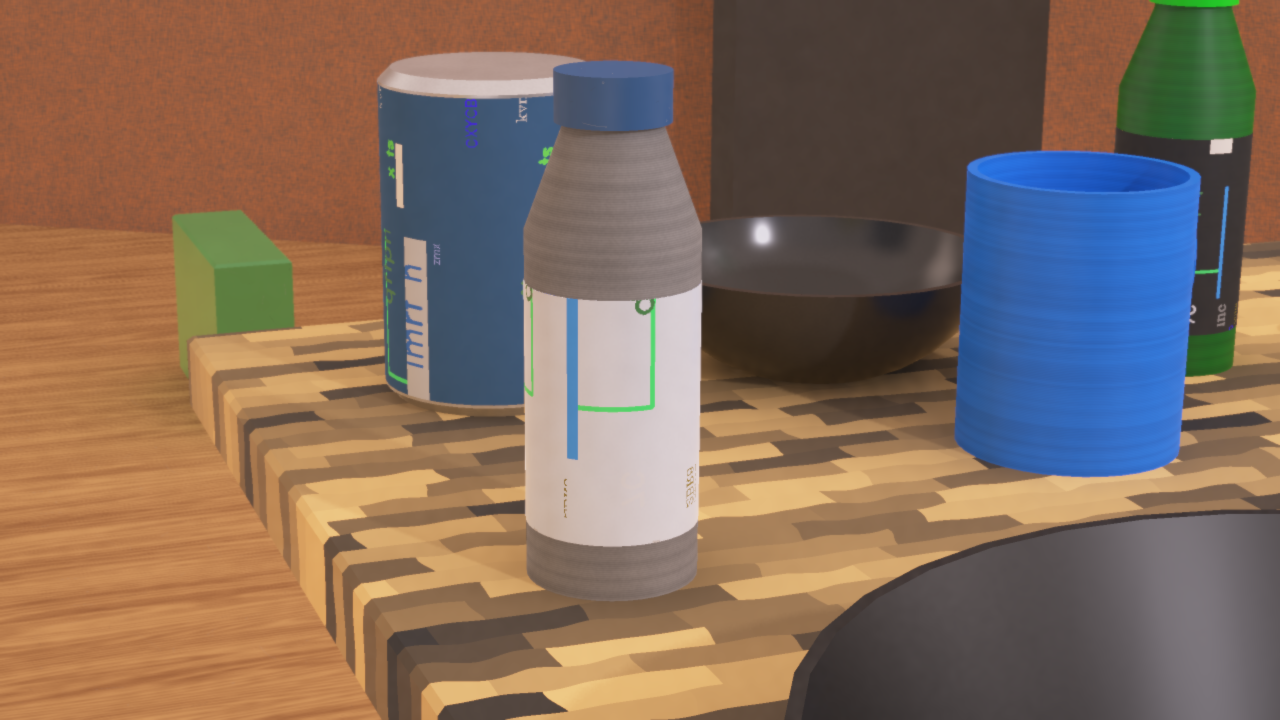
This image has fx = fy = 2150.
### Is the bottle at x=612, y=343 further back in the scene than point x=1163, y=104? Yes or no?
No

### How far do you reckon point x=644, y=394 is from the bowl at x=827, y=322? In cm, please.
About 17.5 centimeters

### More than 100 centimeters between the camera and the can at x=460, y=222? Yes or no?
No

### Compared with the mug at x=1075, y=311, is point x=644, y=394 closer to the camera? Yes or no?
Yes

### Seen from the camera, which is farther off, point x=439, y=227 or point x=48, y=225?
Point x=48, y=225

### What distance separates the bowl at x=827, y=322 from the camera? In cm, please.
About 70.0 centimeters

